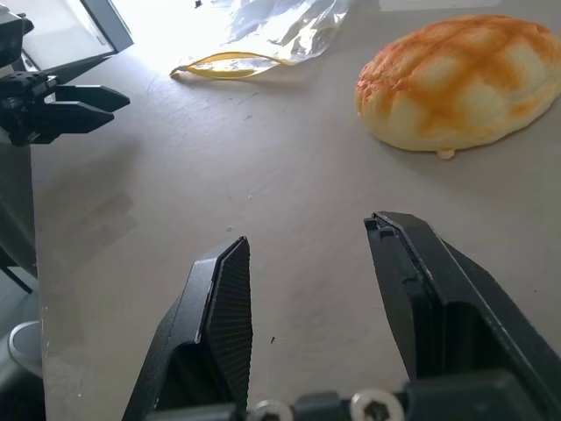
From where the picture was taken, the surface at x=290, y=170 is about 217mm away.
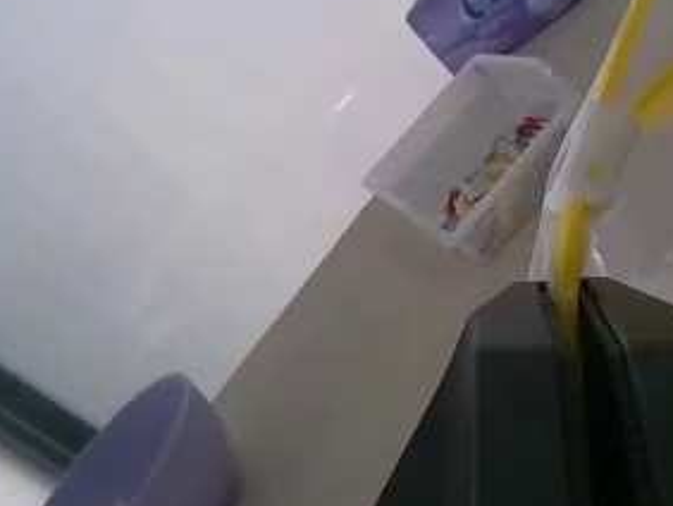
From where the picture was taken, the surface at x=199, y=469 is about 506mm away.
